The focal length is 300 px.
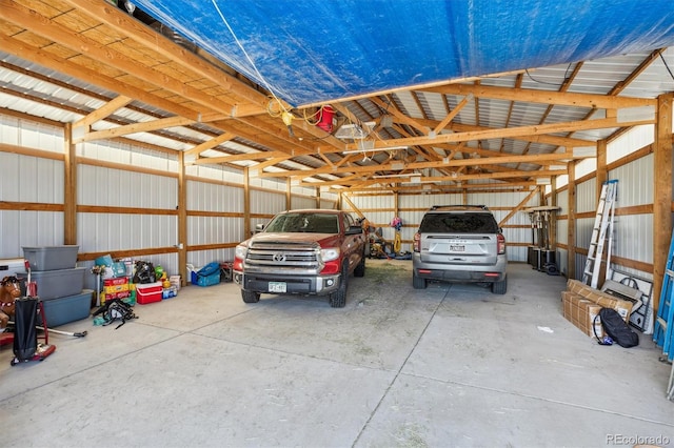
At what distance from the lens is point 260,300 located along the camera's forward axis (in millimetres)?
5938

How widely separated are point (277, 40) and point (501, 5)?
1324 millimetres

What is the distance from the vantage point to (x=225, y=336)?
4.04 metres

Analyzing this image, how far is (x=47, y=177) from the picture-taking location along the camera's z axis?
530 centimetres

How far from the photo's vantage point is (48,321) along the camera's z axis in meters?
4.42

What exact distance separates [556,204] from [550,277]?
296 cm

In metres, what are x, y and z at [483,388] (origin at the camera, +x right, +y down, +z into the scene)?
(1.33, 1.50, 2.72)

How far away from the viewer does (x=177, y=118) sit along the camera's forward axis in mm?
4844

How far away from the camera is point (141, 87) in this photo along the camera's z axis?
4.11m

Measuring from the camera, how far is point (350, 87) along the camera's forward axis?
2639 millimetres

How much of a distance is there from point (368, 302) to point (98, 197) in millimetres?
5793

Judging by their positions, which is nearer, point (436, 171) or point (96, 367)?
point (96, 367)

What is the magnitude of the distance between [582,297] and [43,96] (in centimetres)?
899

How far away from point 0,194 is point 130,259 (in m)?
2.31

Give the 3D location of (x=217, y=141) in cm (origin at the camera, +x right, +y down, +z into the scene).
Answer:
(-260, -180, 652)

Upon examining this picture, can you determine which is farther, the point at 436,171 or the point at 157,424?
the point at 436,171

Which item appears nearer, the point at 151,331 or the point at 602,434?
the point at 602,434

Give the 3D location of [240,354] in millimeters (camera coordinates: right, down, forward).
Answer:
(-1108, 1508, 3451)

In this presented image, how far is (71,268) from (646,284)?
8.77m

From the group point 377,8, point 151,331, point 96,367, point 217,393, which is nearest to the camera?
point 377,8

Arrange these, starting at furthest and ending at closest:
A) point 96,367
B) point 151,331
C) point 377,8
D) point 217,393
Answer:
point 151,331
point 96,367
point 217,393
point 377,8

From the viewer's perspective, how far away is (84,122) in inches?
205

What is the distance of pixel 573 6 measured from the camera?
1.60 metres
